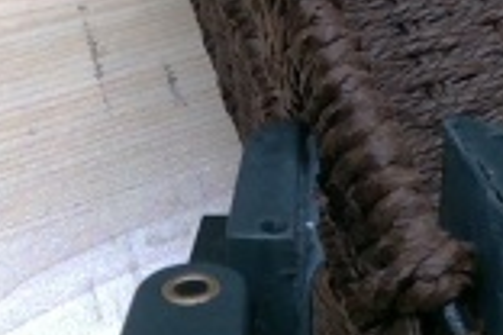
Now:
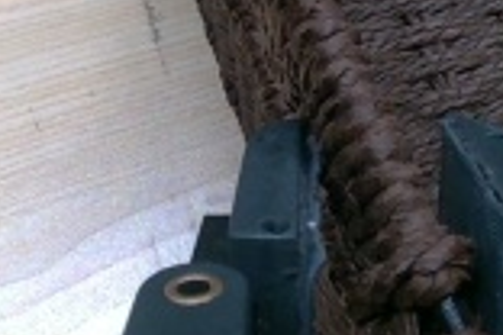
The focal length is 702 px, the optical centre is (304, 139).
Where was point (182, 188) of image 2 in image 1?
[122, 229]
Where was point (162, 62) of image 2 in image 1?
[105, 98]
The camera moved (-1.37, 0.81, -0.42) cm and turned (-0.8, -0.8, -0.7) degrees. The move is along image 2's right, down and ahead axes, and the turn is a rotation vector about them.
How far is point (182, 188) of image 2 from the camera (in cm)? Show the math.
Same point in image 1: (122, 229)
Lens distortion: small
Corrected for the turn = (122, 229) rotated by (0.8, 0.8, 0.7) degrees = (132, 217)
Disparity in x = 132 - 182 = -50 px
Pixels from centre = 132 - 304 = -172 px
Depth = (focal length * move right - pixels from centre * move ahead) / disparity = (702 * (-1.37) - (-172) * (-0.42)) / (-50) = (-961.74 - 72.24) / (-50) = -1033.98 / (-50) = 20.7 cm
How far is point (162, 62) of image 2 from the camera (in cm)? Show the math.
Same point in image 1: (105, 98)
Lens distortion: small
Corrected for the turn = (105, 98) rotated by (0.8, 0.8, 0.7) degrees = (116, 86)
Disparity in x = 116 - 162 = -46 px
Pixels from centre = 116 - 304 = -188 px
Depth = (focal length * move right - pixels from centre * move ahead) / disparity = (702 * (-1.37) - (-188) * (-0.42)) / (-46) = (-961.74 - 78.96) / (-46) = -1040.7 / (-46) = 22.6 cm
